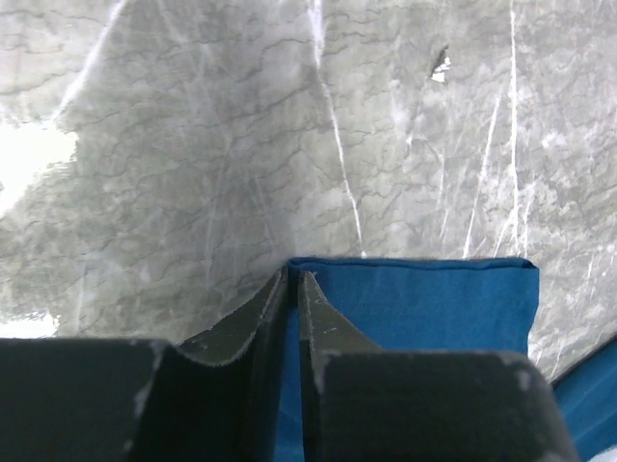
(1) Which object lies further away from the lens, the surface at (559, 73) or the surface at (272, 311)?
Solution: The surface at (559, 73)
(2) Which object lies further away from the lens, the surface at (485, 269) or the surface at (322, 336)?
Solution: The surface at (485, 269)
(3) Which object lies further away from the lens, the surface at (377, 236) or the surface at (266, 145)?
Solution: The surface at (377, 236)
